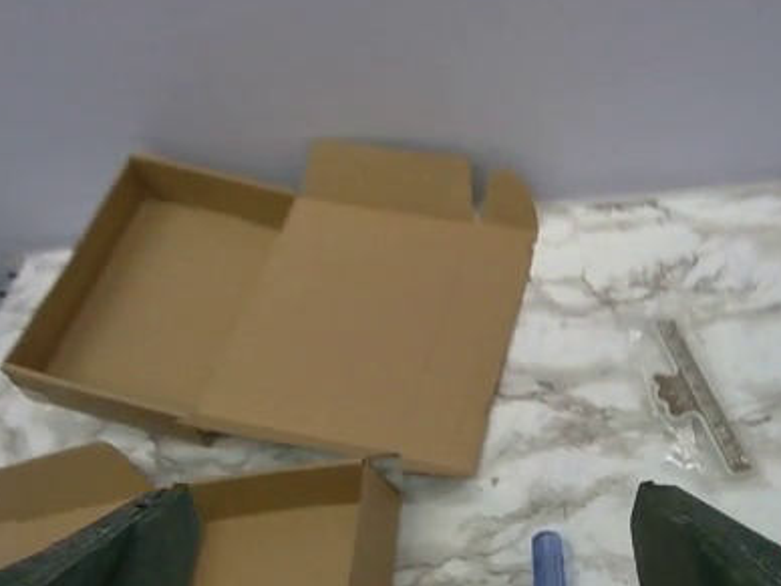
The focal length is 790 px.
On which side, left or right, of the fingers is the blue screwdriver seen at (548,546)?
Right
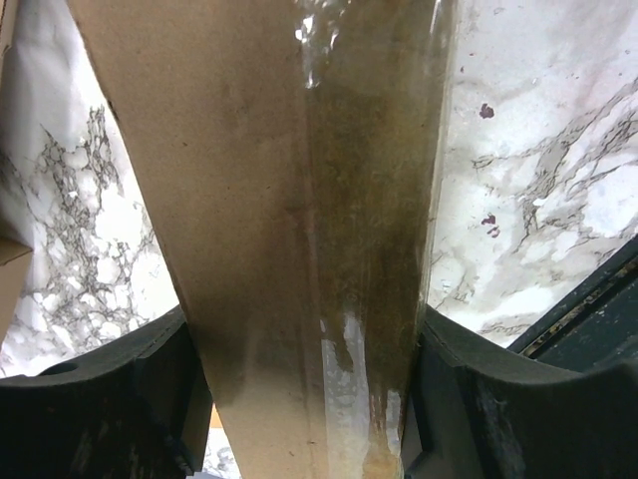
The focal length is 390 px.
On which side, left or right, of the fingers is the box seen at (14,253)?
Left
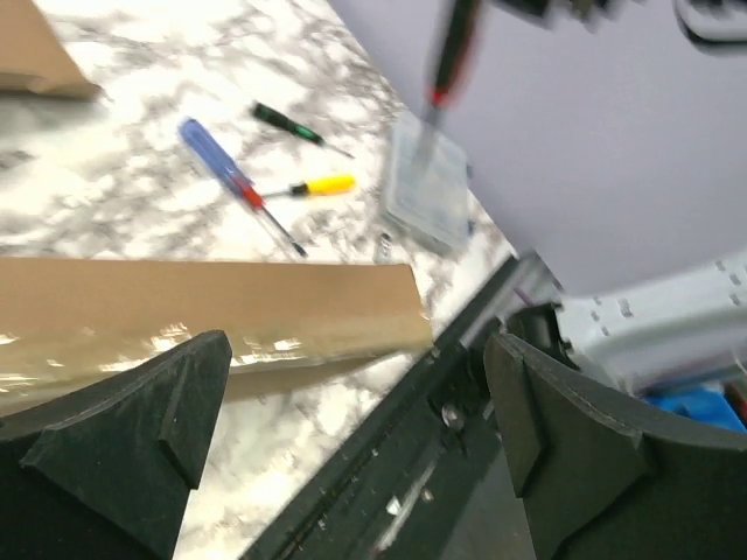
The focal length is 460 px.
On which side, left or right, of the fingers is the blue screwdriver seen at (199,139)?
Left
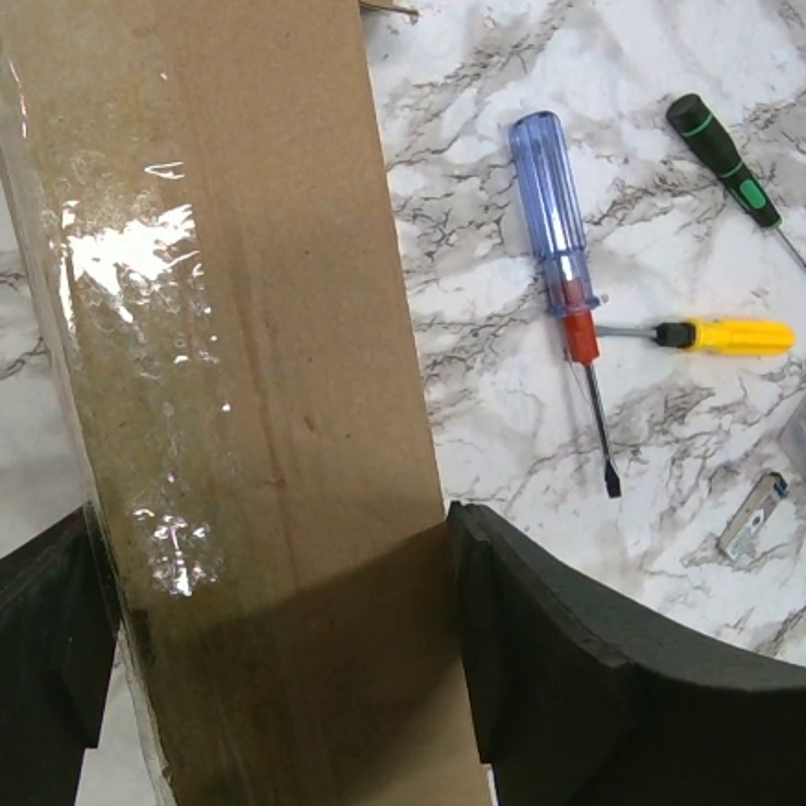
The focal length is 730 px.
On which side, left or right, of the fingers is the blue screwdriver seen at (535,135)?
Right
